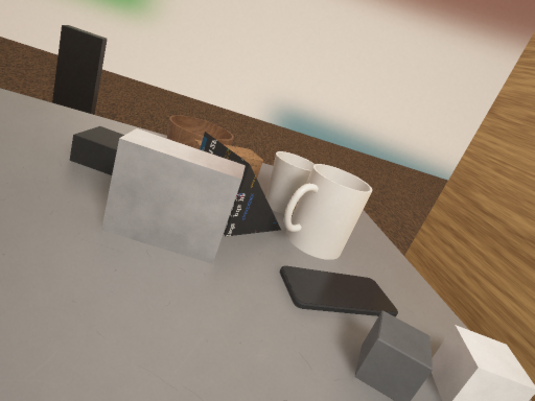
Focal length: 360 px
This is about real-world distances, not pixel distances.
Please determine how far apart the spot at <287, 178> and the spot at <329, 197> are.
11.3cm
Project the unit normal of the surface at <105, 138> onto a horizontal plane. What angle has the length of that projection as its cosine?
90 degrees
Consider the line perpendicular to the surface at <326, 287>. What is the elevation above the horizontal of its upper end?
90 degrees
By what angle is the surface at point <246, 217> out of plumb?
0 degrees
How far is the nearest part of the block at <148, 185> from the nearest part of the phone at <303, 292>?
8.1cm
